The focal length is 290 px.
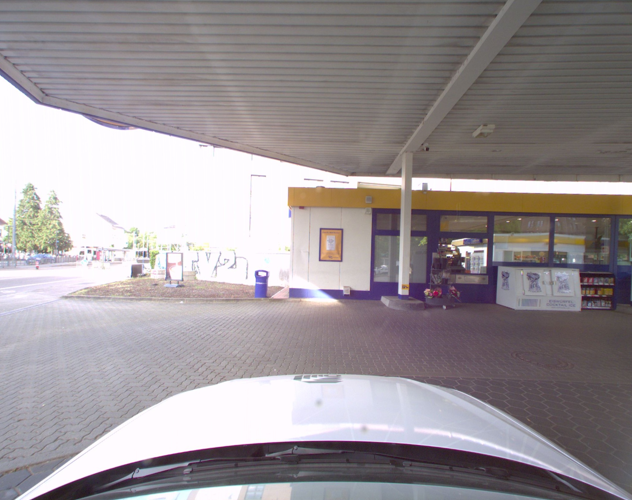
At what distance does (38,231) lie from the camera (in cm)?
6549

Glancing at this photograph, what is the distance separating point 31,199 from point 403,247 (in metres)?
86.1

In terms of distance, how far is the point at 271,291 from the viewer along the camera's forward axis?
1197 centimetres

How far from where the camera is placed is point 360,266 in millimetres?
9345

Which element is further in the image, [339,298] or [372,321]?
[339,298]

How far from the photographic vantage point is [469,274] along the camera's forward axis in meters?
9.22

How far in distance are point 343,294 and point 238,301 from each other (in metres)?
3.44

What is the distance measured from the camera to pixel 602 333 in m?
6.00

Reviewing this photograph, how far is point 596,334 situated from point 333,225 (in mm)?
6720

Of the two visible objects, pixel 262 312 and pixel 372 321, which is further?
pixel 262 312

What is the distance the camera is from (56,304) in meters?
9.81

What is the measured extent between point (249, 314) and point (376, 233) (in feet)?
15.4

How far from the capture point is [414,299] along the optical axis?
8.56 m

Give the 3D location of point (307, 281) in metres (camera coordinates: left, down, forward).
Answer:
(0.26, 1.01, 9.38)

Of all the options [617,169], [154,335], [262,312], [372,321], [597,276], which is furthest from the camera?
[617,169]

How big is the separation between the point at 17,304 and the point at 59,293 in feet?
11.7

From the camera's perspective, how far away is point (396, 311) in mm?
7514

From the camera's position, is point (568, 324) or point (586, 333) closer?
point (586, 333)

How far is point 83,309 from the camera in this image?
28.5 feet

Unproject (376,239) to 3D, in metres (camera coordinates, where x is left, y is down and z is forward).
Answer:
(-1.96, -0.31, 9.43)

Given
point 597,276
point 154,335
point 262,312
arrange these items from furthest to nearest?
point 597,276 → point 262,312 → point 154,335

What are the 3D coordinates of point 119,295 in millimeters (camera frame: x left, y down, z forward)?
(7265, 1647, 10591)

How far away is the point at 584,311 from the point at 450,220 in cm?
481
